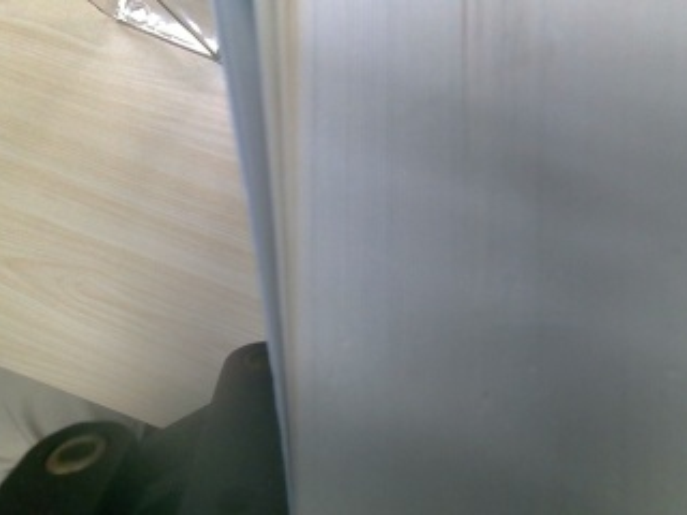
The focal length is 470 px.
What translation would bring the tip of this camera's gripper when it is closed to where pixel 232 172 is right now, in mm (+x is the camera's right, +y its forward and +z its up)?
(-90, 204, 63)

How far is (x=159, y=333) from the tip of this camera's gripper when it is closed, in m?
0.263

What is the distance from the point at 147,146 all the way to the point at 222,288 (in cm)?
10.7

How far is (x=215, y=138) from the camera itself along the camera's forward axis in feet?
1.034

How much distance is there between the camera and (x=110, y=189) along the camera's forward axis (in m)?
0.326

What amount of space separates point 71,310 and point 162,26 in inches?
7.89

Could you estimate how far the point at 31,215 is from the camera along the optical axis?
33.3 centimetres

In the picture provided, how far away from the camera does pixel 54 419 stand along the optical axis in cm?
41.5

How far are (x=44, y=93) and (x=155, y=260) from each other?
13.4 cm

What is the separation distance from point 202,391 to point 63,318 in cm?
10.9

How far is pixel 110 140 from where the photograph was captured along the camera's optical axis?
323 mm

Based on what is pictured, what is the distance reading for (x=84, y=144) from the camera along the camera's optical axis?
0.325 meters

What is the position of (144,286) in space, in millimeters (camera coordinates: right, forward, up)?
(-134, 327, -20)

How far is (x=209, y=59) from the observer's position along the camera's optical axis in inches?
12.29

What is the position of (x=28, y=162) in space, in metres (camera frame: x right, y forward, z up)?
(-0.212, 0.331, 0.065)

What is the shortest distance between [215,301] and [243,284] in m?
0.023

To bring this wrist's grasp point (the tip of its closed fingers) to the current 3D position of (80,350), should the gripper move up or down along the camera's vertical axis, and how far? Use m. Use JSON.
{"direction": "down", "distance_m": 0.058}

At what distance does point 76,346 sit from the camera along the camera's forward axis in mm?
336

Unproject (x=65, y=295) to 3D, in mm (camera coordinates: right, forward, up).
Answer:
(-190, 334, -26)

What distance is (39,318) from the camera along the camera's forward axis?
33.8 centimetres

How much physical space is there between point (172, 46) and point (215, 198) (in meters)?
0.103
